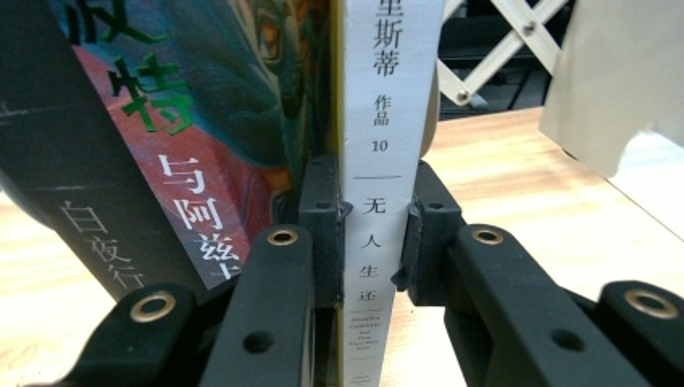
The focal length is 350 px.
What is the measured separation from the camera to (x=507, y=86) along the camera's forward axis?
172.9 centimetres

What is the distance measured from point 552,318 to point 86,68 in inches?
3.19

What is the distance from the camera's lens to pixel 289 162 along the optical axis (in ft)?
0.319

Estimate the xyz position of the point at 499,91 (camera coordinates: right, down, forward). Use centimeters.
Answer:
(78.0, -51.0, 172.9)

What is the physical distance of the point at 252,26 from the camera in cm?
7.9

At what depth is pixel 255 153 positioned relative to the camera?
0.082 meters

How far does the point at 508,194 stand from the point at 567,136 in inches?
2.43

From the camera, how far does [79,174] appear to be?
75 mm

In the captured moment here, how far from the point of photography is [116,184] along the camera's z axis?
77 millimetres

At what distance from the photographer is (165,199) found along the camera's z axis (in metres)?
0.069

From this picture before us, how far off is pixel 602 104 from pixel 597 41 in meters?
0.040

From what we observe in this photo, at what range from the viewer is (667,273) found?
0.203m

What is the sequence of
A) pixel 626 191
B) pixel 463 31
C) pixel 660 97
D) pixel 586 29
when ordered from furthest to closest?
pixel 463 31
pixel 626 191
pixel 586 29
pixel 660 97

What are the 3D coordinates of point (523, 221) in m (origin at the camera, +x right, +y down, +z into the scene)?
(0.127, 0.019, 0.244)

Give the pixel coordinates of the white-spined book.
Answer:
(379, 121)

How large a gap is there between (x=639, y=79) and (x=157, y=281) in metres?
0.265

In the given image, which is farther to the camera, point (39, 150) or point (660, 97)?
point (660, 97)

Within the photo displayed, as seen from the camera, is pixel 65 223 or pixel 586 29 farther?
pixel 586 29
